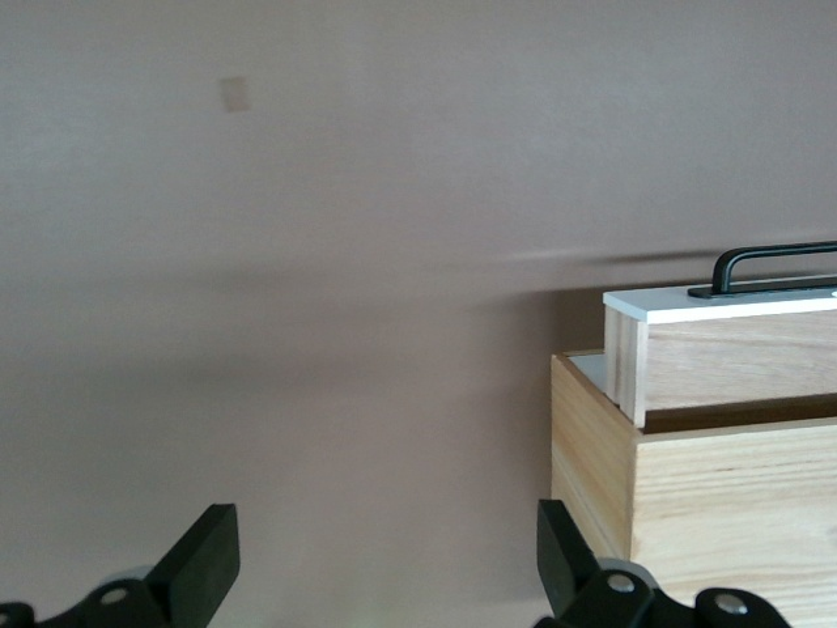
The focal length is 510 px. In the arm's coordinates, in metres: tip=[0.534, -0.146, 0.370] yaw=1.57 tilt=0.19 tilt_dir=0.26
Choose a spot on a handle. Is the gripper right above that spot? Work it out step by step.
Handle: pixel (722, 274)
Going straight down, the gripper lands at: (393, 282)
Offset right in the image ≈ 0.247 m
Offset up in the image ≈ 0.031 m
Image right, in the arm's axes = (cos(yaw), sin(yaw)) = (cos(1.57), sin(1.57)) = (0.001, 1.000)
Image up, in the arm's axes = (-sin(yaw), cos(yaw)) = (-1.000, 0.001)
Move = offset right × image right + offset up × image up = 0.247 × (0.001, 1.000) + 0.031 × (-1.000, 0.001) = (-0.031, 0.247) m
Target = tip + move = (0.534, -0.146) + (-0.031, 0.247) = (0.503, 0.101) m
Distance to move = √((-0.031)² + 0.247²) = 0.249 m
Lined up (within 0.02 m)? 0.249 ≥ 0.02, so no
